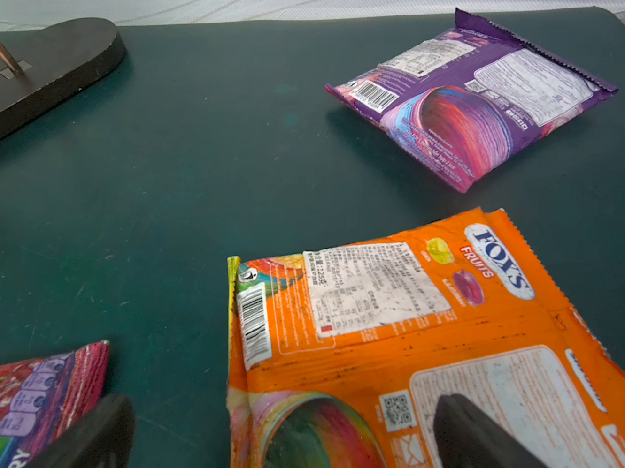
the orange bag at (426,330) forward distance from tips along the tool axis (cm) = 5
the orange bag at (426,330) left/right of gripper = right
